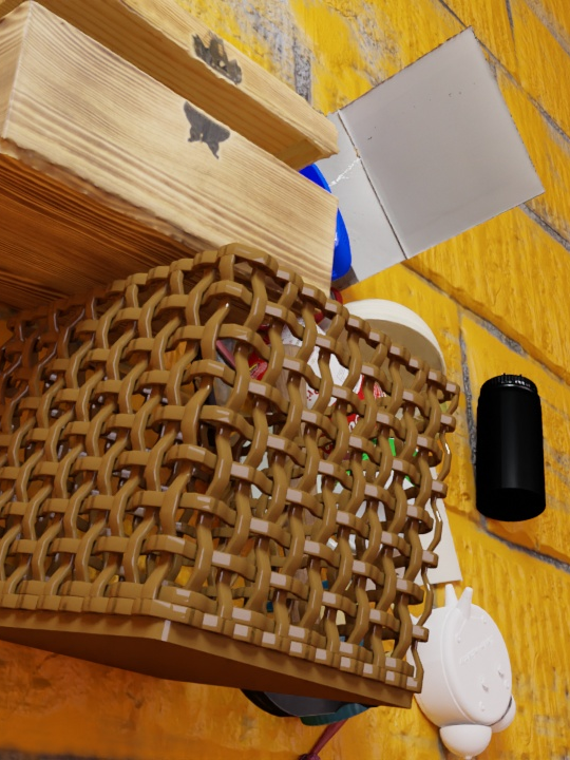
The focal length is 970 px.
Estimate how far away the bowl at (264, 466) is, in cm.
87.2
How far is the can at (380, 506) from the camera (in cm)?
93.8
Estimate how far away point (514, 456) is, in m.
1.220
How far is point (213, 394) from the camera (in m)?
0.834
